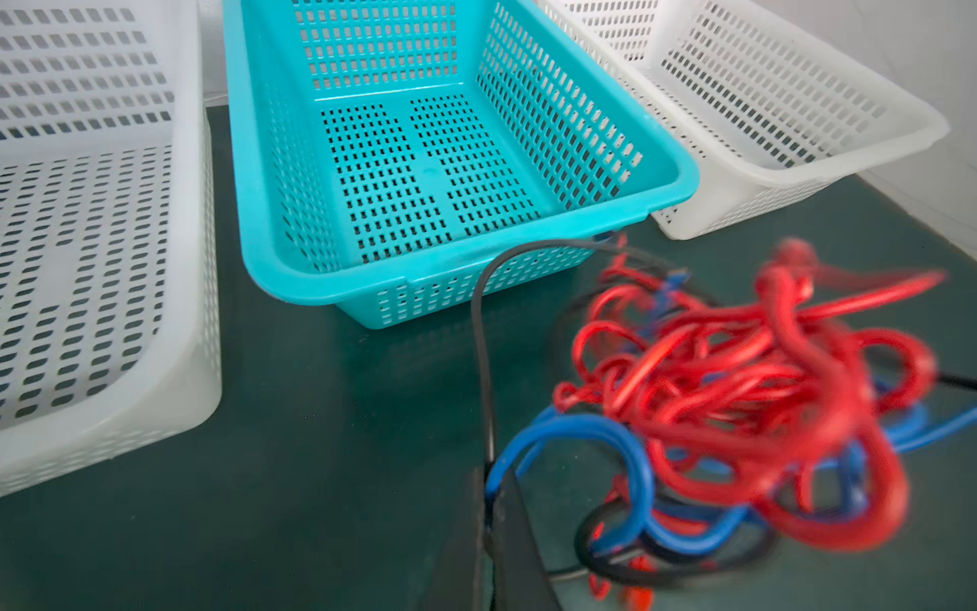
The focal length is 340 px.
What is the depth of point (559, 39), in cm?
29.3
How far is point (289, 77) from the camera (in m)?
0.344
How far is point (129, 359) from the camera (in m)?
0.214
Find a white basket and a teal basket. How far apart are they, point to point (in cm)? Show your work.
White basket: pixel (110, 342), depth ≈ 21.9 cm
Teal basket: pixel (435, 136), depth ≈ 37.1 cm
Offset across the image ≈ 26.6 cm
Depth offset = 37.1 − 21.9 = 15.2 cm
Straight-line distance = √(offset across the image² + depth offset²) = √(26.6² + 15.2²) = 30.6 cm
